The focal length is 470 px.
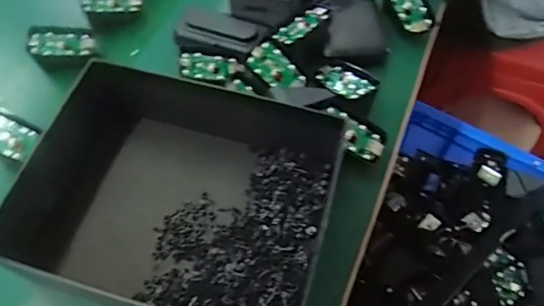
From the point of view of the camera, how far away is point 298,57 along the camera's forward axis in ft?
1.570

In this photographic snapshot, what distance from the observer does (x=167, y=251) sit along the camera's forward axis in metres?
0.408

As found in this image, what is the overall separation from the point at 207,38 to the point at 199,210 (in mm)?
197

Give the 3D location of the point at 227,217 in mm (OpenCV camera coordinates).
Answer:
(-40, 58, 424)

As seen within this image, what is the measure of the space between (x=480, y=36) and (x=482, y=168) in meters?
0.282

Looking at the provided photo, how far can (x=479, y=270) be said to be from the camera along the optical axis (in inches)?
20.78

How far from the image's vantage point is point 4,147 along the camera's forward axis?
43.9cm

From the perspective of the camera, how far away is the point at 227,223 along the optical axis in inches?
16.58

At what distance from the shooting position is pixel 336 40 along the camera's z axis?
49.7cm

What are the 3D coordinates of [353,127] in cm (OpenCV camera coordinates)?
(7.8, -2.5, 45.2)

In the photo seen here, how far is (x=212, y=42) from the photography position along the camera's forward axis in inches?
20.11

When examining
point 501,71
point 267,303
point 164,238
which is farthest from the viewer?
point 501,71

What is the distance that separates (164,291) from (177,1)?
349mm

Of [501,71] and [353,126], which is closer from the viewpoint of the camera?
[353,126]

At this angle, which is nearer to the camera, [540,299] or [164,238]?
[164,238]

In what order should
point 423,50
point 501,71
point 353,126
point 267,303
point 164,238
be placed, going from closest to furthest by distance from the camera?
point 267,303, point 164,238, point 353,126, point 423,50, point 501,71

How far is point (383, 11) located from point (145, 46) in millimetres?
271

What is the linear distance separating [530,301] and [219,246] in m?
0.329

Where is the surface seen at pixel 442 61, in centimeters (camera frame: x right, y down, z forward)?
(31.5, -16.9, 87.5)

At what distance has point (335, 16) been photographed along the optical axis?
19.86 inches

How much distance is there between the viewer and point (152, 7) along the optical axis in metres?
0.560

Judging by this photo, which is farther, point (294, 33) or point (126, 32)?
point (126, 32)

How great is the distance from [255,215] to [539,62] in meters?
0.661
